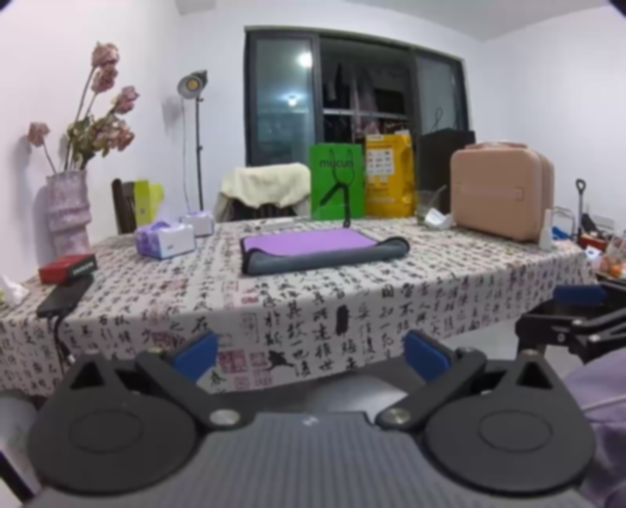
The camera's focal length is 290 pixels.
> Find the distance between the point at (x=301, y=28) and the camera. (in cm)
Seen from the camera, the point at (x=301, y=28) lies at a depth of 204.8cm.
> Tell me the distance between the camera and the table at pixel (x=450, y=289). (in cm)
As far as I can tell, the table at pixel (x=450, y=289) is 42.1cm from the camera.
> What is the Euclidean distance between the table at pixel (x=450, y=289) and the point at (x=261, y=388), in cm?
The straight-line distance between the table at pixel (x=450, y=289) and the point at (x=261, y=388) is 32.3cm.
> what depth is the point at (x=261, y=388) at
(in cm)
Along the camera's viewing axis, the point at (x=261, y=388) is 38.7cm out.
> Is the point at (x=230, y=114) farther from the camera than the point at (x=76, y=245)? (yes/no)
yes
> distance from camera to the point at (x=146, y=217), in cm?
Seen from the camera, the point at (x=146, y=217) lies at a depth of 74.1cm.
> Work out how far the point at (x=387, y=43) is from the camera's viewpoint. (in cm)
The range from the camera to the point at (x=387, y=43) is 229.1cm.
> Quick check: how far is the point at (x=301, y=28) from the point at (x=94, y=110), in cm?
The Euclidean distance from the point at (x=301, y=28) to the point at (x=94, y=110) measures 213.6cm.
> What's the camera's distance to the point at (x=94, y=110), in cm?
The point at (x=94, y=110) has a depth from the camera of 77.0cm.
